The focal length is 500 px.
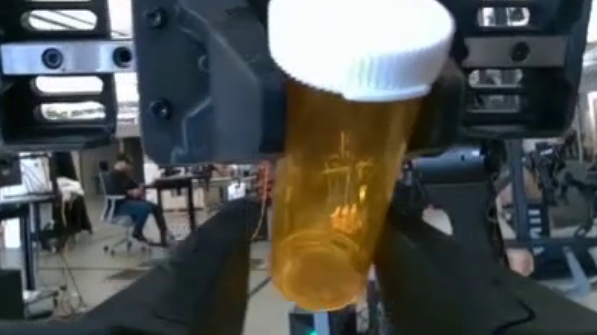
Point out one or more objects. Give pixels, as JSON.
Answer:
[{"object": "white cap", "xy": [362, 37]}]

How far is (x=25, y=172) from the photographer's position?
4154 millimetres

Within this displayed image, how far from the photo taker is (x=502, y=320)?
0.206ft

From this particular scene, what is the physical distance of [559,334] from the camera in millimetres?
57

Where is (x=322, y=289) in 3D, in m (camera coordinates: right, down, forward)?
(0.005, 0.026, 0.107)

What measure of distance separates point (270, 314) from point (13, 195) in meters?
2.317

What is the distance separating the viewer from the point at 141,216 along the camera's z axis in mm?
5555

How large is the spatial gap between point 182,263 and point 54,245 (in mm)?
5600

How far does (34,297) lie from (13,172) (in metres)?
1.040

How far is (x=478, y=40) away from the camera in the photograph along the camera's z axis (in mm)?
150

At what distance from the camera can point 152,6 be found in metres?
0.131

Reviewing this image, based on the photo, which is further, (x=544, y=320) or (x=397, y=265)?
(x=397, y=265)

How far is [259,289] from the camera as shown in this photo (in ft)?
13.939

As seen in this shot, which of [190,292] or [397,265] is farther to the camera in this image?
[397,265]

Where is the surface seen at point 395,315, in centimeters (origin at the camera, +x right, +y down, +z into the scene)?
(1.8, 2.7, 9.5)

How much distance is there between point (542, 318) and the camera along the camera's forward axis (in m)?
0.063

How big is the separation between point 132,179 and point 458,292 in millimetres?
5771
